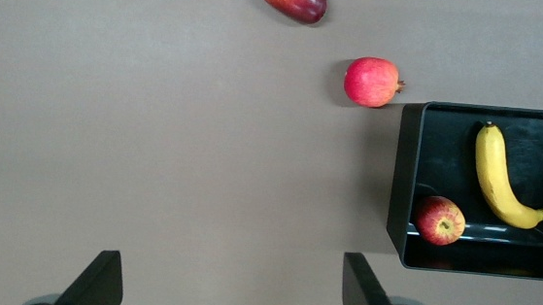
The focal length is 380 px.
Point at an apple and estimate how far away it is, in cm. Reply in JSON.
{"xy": [439, 221], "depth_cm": 56.0}
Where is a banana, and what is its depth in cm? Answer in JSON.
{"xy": [497, 180], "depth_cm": 56.5}
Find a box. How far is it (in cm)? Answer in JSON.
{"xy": [407, 178], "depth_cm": 55.1}
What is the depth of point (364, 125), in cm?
61.4
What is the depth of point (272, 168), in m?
0.630
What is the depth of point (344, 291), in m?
0.146
